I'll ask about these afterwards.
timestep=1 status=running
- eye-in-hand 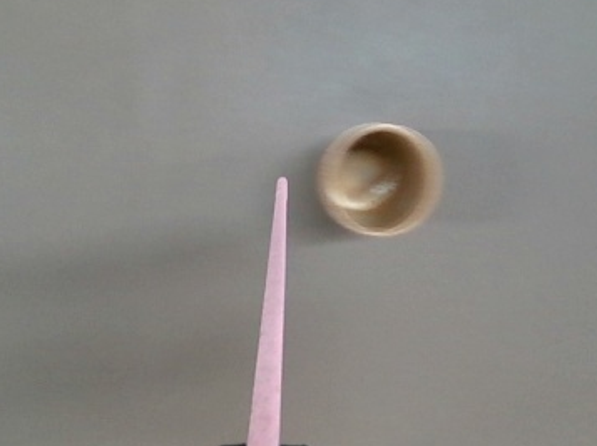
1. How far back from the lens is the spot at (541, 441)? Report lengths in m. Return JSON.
{"result_m": 0.621}
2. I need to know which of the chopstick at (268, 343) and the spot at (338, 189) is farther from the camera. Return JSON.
{"result": "spot at (338, 189)"}
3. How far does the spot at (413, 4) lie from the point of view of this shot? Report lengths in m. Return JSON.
{"result_m": 0.562}
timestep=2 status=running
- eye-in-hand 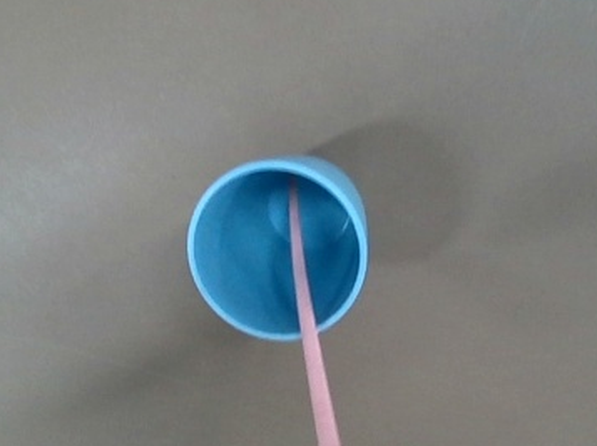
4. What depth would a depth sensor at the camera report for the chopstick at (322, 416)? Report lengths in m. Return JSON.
{"result_m": 0.215}
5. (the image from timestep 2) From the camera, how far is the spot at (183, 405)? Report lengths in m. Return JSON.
{"result_m": 0.420}
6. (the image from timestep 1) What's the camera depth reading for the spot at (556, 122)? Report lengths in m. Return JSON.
{"result_m": 0.578}
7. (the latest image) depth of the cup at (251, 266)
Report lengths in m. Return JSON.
{"result_m": 0.342}
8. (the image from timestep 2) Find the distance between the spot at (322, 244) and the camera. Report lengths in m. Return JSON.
{"result_m": 0.377}
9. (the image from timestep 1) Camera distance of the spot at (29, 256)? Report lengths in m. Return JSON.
{"result_m": 0.587}
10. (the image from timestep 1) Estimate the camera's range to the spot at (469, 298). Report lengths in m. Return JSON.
{"result_m": 0.600}
